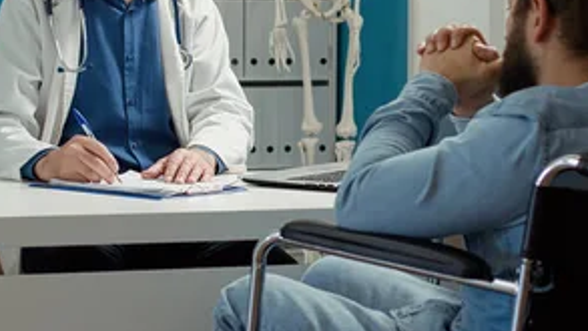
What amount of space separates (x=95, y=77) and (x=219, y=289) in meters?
0.78

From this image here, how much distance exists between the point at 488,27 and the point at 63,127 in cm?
186

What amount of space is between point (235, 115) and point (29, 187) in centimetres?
60

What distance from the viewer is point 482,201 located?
5.49ft

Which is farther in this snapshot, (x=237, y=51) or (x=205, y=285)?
(x=237, y=51)

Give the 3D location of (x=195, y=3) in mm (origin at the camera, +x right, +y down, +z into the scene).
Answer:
(-192, -317, 2940)

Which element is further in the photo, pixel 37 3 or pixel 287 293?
pixel 37 3

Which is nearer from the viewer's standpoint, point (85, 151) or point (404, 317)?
point (404, 317)

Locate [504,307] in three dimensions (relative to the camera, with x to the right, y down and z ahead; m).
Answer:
(0.23, 0.16, 1.67)

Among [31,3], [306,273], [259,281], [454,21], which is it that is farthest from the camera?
[454,21]

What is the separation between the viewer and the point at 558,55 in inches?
68.8

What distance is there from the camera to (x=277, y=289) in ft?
6.12

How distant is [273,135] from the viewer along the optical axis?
17.0ft

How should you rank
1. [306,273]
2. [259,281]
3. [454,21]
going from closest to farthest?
[259,281]
[306,273]
[454,21]

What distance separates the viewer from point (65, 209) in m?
2.09

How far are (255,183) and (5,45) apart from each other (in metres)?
0.59

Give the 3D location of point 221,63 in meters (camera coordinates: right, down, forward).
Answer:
(-0.14, -0.20, 2.96)

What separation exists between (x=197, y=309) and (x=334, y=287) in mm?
211

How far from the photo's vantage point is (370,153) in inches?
72.5

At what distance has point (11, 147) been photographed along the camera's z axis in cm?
257

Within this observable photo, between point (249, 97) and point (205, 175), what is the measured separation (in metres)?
2.58

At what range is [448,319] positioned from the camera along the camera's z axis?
1769 millimetres

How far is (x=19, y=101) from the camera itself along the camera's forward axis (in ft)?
8.84
